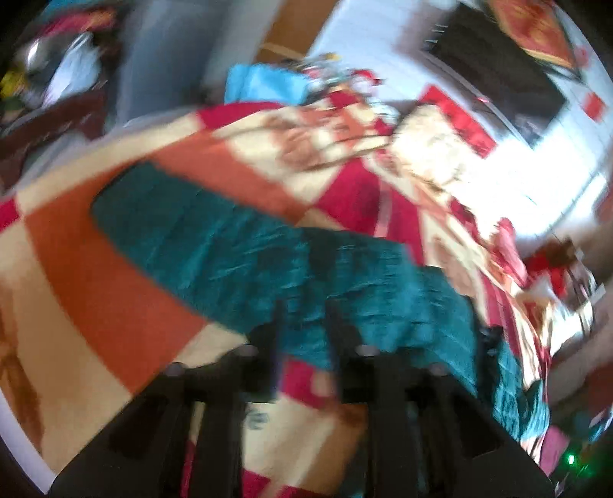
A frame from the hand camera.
Point (x=273, y=138) sits 40.6 centimetres from the camera.
The distance from point (x=351, y=354) to point (x=113, y=266) is 20.9 centimetres.
The camera's distance to point (x=222, y=158) is greater than its distance to point (x=351, y=354) by 24.5 centimetres.
The direct distance between point (x=273, y=138) and point (x=307, y=390) works out to 40.7 centimetres.
The camera sees point (x=113, y=266) at a depth of 16.2 centimetres.
